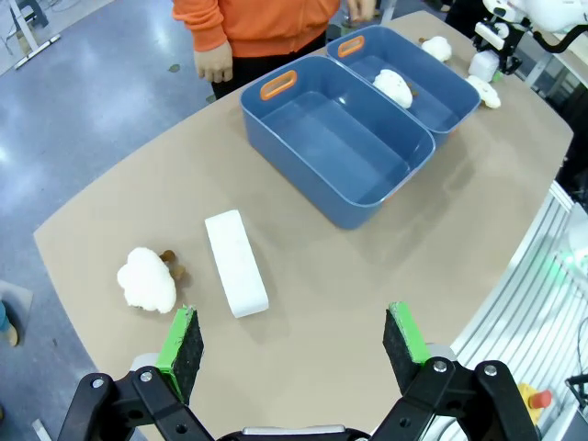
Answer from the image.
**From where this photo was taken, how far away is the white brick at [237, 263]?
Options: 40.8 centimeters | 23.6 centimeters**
40.8 centimeters

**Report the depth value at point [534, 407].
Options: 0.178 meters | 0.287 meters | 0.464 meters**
0.464 meters

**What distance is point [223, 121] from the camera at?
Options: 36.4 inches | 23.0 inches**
23.0 inches

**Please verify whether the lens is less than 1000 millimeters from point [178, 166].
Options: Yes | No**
Yes

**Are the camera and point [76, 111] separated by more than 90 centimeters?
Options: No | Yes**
Yes

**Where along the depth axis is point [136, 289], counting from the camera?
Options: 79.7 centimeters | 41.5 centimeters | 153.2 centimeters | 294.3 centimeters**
41.5 centimeters

